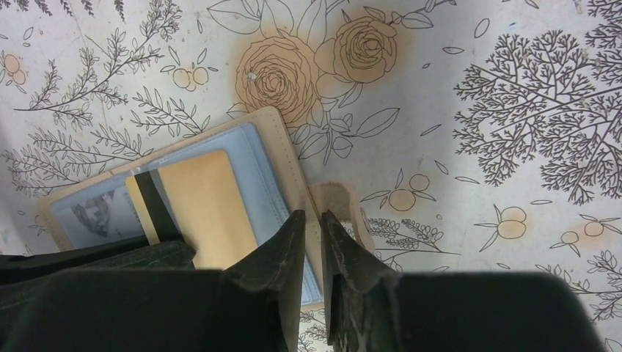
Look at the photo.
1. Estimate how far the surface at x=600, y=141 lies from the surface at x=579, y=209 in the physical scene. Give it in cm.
Straight line: 2.8 cm.
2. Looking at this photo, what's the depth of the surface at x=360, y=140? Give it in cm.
Somewhere near 14.1 cm.
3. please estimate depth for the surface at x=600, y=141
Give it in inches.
Roughly 4.7 in from the viewpoint.
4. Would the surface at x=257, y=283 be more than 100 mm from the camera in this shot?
nope
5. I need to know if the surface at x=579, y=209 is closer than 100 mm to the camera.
nope
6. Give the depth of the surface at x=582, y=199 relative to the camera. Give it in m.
I'd estimate 0.127 m.
